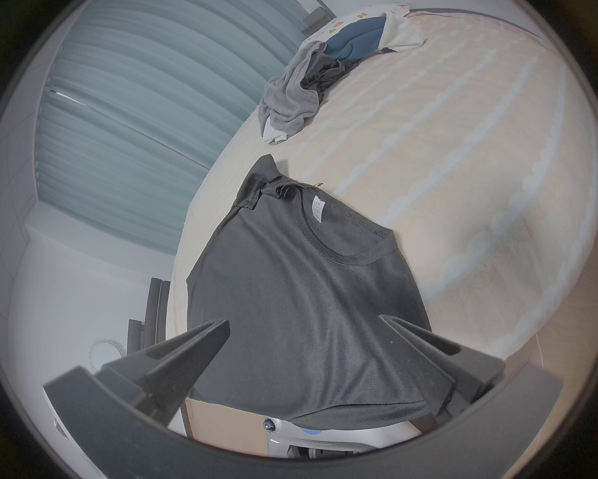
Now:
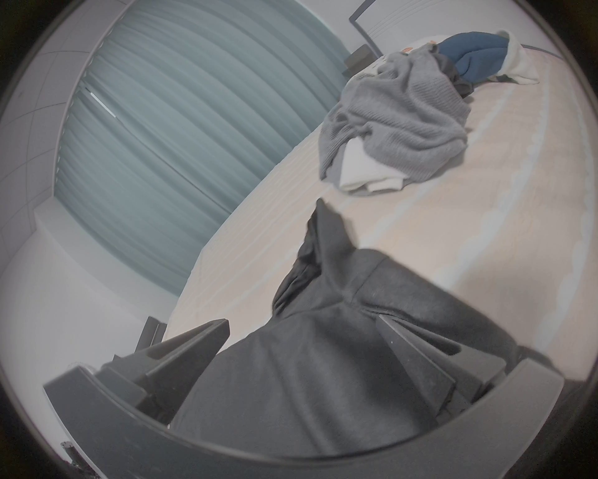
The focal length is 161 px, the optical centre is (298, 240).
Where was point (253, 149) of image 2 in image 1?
[221, 109]
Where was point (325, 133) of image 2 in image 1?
[261, 111]
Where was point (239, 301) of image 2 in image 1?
[224, 208]
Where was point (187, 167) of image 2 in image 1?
[164, 136]
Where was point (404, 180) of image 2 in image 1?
[286, 135]
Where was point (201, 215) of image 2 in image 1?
[184, 175]
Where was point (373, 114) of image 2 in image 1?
[271, 106]
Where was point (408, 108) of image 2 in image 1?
[284, 102]
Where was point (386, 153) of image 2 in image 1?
[275, 125]
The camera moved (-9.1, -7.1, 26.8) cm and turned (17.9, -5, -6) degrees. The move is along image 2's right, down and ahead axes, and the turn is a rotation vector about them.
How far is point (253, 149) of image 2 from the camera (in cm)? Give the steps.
Match in image 1: (221, 109)
Lens distortion: too large to triangulate
Estimated depth ~ 115.5 cm
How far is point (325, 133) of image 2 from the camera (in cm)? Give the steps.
Match in image 1: (261, 111)
Lens distortion: too large to triangulate
Estimated depth ~ 25.5 cm
